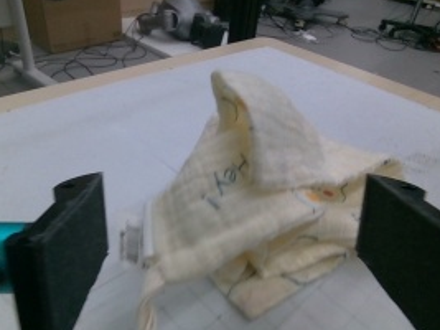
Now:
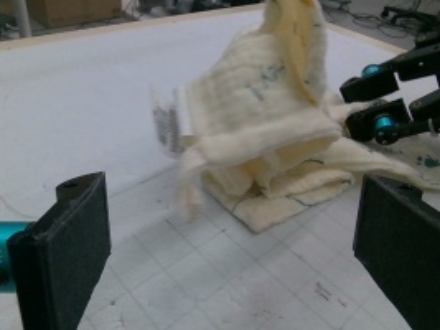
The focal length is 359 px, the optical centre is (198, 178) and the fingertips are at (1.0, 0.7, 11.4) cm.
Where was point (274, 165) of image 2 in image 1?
[261, 252]
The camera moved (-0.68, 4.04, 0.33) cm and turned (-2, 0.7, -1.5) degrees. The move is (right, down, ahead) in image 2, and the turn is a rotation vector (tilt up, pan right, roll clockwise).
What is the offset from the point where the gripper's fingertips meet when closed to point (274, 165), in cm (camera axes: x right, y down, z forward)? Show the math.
In image 1: (261, 252)
Lens distortion: small
Corrected for the turn = (261, 252) rotated by (2, -0.7, 1.5) degrees = (254, 240)
Parallax in y = 240 - 165 = 75 px
Pixels from centre = 240 - 178 = 62 px
Depth = (focal length × move down - pixels from centre × move ahead) / parallax = (359 × 4.04 - 62 × 0.33) / 75 = (1450.36 - 20.46) / 75 = 1429.9 / 75 = 19.1 cm
Right of the camera = (x - centre x) × depth / focal length = (274 - 198) × 19.1 / 359 = 4.0 cm
Down from the camera = (y - centre y) × depth / focal length = (165 - 178) × 19.1 / 359 = -0.7 cm
Offset = (right, down, depth) - fingertips = (4.0, -0.7, 19.1) - (1.0, 0.7, 11.4) = (3.0, -1.4, 7.7) cm
Would the fingertips close on that exact spot? no
